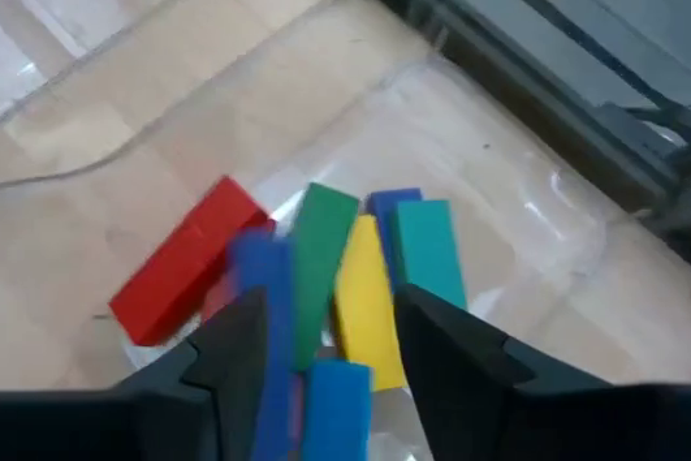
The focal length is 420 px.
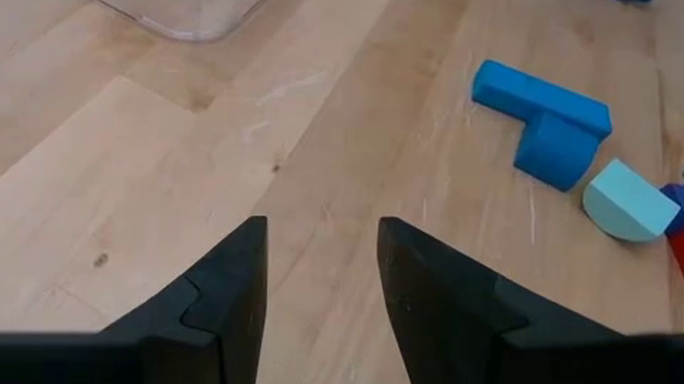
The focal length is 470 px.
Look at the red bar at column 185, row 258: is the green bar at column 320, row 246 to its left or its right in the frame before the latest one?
right
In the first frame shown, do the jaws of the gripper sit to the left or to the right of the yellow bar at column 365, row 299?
left
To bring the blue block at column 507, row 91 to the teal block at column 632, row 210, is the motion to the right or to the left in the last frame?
right
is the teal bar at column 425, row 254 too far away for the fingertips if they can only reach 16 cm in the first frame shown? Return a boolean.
False
